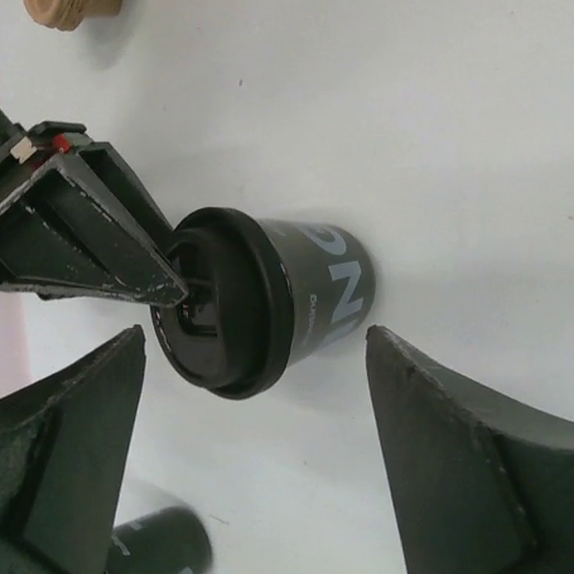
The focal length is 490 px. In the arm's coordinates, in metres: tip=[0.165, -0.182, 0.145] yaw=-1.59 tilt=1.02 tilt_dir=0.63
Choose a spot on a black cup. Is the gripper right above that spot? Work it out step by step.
Black cup: pixel (279, 288)
Where the gripper would land: (445, 286)
Offset right in the image ≈ -0.026 m
Offset up in the image ≈ 0.007 m
Image right, in the arm's axes = (cos(yaw), sin(yaw)) = (cos(-1.59), sin(-1.59)) = (-0.019, -1.000)
Image up, in the arm's axes = (-sin(yaw), cos(yaw)) = (1.000, -0.019)
Move = offset right × image right + offset up × image up = -0.026 × (-0.019, -1.000) + 0.007 × (1.000, -0.019) = (0.007, 0.026) m
Target = tip + move = (0.165, -0.182) + (0.007, 0.026) = (0.172, -0.156) m
Distance to move = √(0.007² + 0.026²) = 0.027 m
Lined up (within 0.02 m)? 0.027 ≥ 0.02, so no
